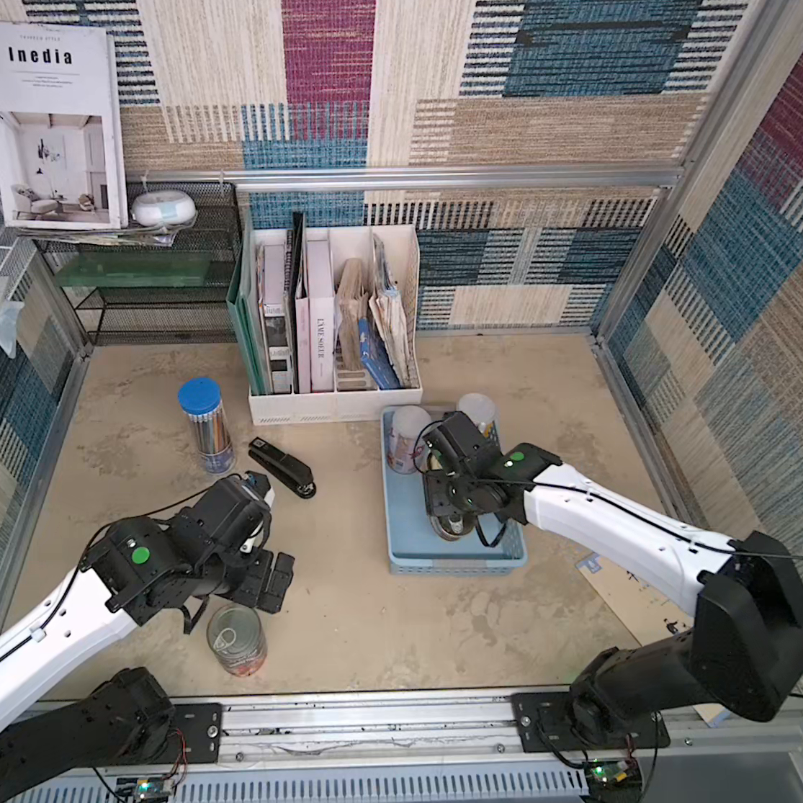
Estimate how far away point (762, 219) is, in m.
0.815
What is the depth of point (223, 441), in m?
0.954
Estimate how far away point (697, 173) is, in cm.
94.5
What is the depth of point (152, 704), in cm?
65.3
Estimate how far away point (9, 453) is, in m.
0.995
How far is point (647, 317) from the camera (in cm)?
111.2
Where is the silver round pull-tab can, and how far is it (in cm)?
(235, 633), 73.5 cm
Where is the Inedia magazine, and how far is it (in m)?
(60, 160), 0.798 m
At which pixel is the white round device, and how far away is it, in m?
(167, 207), 0.871 m
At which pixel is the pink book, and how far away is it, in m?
(317, 353), 1.013 m
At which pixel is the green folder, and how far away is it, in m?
(244, 295), 0.847 m
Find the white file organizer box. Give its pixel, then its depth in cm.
(336, 315), 95.7 cm
